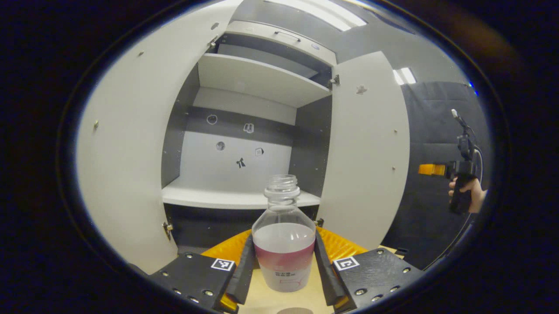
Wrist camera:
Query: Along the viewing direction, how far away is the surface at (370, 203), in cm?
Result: approx. 28.3 centimetres
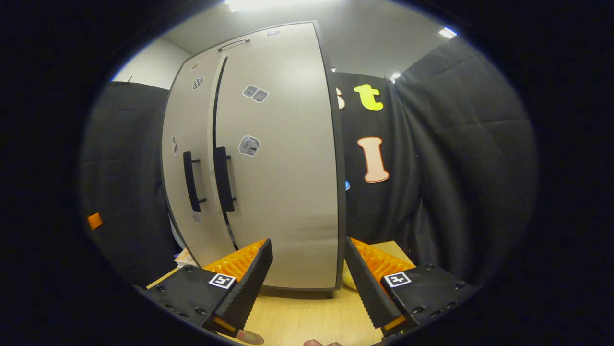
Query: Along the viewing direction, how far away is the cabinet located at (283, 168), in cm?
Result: approx. 27.5 centimetres
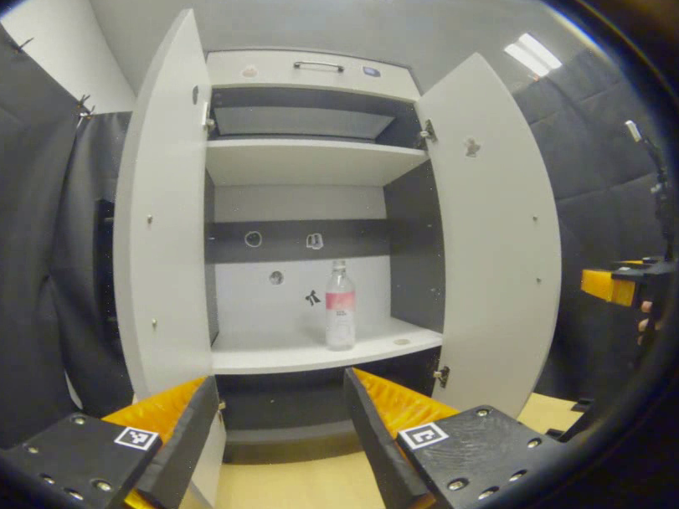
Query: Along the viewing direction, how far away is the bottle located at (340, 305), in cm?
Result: approx. 51.6 centimetres
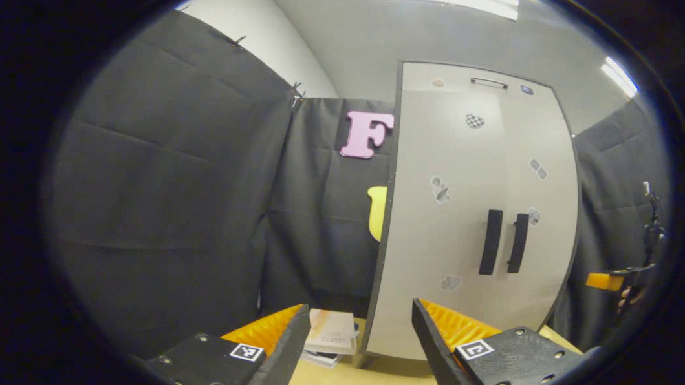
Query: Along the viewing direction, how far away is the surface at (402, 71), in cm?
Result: approx. 52.5 centimetres
